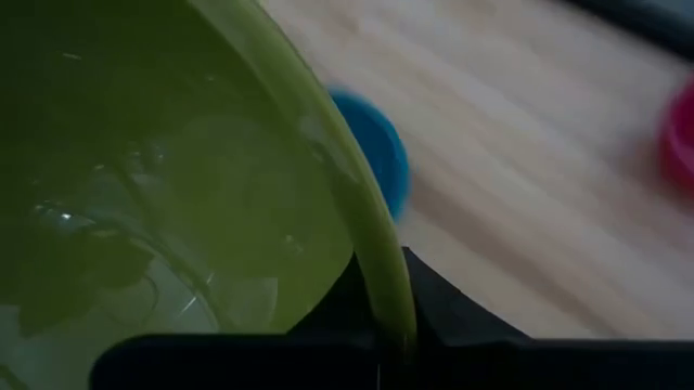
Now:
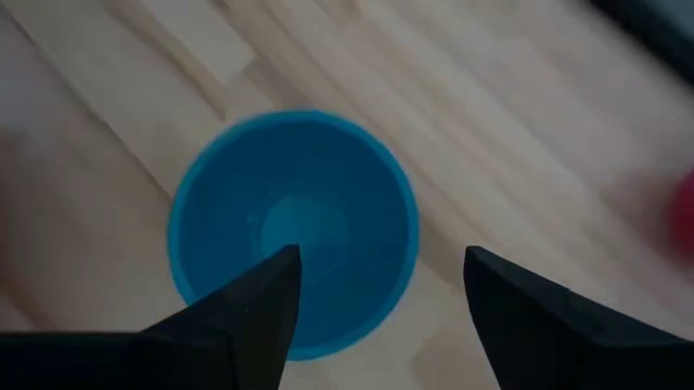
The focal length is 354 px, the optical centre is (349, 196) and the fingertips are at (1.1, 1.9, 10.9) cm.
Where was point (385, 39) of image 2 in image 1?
[380, 46]
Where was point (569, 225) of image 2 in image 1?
[572, 183]
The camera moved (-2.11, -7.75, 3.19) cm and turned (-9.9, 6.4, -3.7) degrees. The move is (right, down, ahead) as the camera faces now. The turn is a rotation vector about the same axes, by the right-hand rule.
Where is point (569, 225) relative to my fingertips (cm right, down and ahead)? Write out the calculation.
Same point in image 1: (572, 183)
Lens distortion: small
Corrected for the turn = (572, 183) rotated by (9.9, -6.4, 3.7) degrees = (526, 136)
Shift in y = 136 − 225 = -89 px
Pixels from centre = 136 − 196 = -60 px
Depth = (focal length × move down − pixels from centre × move ahead) / shift = (354 × (-7.75) − (-60) × 3.19) / (-89) = (-2743.5 − (-191.4)) / (-89) = -2552.1 / (-89) = 28.7 cm
Right of the camera ≈ 18.1 cm
Down from the camera ≈ 2.4 cm
Offset = (right, down, depth) − fingertips = (18.1, 2.4, 28.7) − (1.1, 1.9, 10.9) = (17.0, 0.5, 17.8) cm
Between the fingers? no
